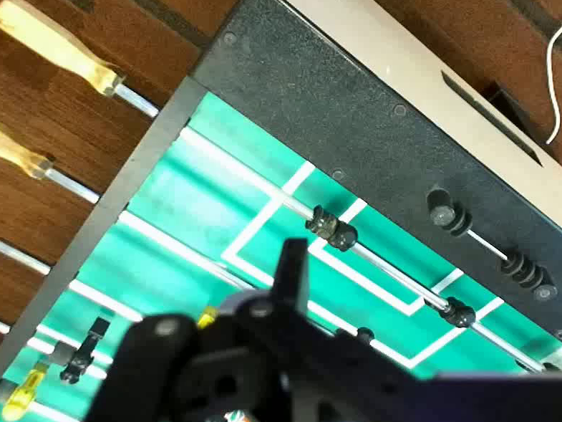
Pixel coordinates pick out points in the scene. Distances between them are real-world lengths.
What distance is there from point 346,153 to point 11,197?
1810 mm

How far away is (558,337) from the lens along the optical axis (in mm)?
673

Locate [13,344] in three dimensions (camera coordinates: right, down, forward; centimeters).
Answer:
(-37.1, 18.7, 80.4)

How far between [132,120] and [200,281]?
105.6 cm

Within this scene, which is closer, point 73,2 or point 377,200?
point 377,200

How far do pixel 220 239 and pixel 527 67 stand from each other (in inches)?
43.45

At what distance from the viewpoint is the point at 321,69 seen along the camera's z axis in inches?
19.91

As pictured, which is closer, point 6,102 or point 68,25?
point 68,25

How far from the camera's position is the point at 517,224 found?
0.578 metres

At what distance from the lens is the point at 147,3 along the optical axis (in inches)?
59.97

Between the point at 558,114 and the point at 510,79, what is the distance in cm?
20.3

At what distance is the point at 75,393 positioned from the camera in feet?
3.276

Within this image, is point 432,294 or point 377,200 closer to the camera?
point 377,200

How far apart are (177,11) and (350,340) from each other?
1568 millimetres

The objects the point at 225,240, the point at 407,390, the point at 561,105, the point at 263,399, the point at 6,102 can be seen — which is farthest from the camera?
the point at 6,102

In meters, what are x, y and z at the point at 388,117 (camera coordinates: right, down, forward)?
(0.110, -0.095, 0.525)

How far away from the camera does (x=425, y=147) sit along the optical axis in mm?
539

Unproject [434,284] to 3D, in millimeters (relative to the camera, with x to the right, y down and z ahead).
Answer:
(241, 116, 805)

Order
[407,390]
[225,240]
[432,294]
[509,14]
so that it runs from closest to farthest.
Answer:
[407,390], [432,294], [225,240], [509,14]

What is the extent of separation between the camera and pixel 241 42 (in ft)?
1.642

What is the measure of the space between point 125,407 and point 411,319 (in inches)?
32.10

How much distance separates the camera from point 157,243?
0.814 meters

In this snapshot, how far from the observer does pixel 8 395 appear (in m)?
0.942
